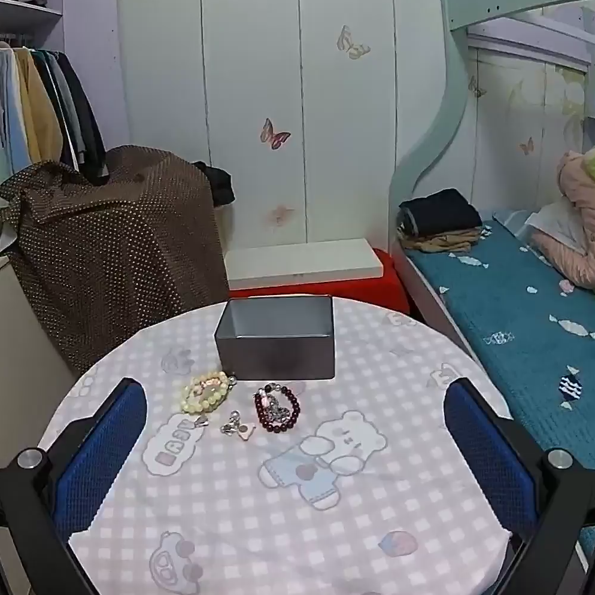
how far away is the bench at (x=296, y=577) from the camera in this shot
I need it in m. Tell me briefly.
From the lens, the bench at (x=296, y=577) is about 0.229 metres away.
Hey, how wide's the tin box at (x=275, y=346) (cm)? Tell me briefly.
In reality, the tin box at (x=275, y=346) is 14.1 centimetres wide.
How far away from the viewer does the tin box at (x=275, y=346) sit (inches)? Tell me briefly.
The tin box at (x=275, y=346) is at a depth of 16.9 inches.
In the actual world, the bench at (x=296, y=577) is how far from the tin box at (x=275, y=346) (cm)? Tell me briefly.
The distance of the bench at (x=296, y=577) from the tin box at (x=275, y=346) is about 26.0 centimetres.
